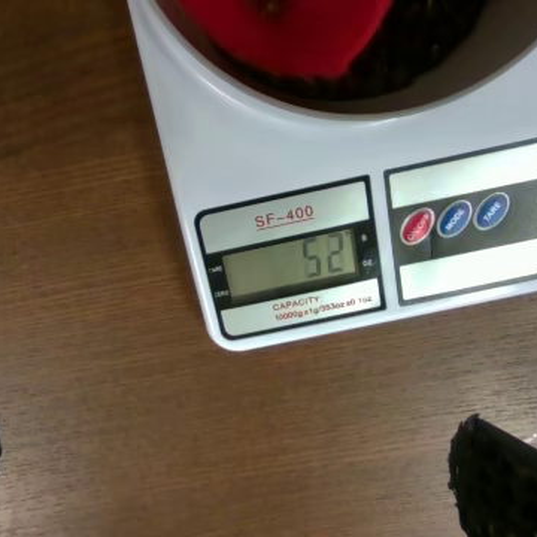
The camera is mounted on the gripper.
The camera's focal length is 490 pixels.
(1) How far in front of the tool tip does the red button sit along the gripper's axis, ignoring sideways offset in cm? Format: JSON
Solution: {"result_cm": 10.7}
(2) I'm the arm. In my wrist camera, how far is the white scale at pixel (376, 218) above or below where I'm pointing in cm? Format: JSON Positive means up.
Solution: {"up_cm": 0.7}
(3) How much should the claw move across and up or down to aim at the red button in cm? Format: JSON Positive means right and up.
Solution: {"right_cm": 7.3, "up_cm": 0.6}
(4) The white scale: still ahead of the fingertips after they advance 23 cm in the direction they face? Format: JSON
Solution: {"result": false}
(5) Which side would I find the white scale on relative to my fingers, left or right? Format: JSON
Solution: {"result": "right"}
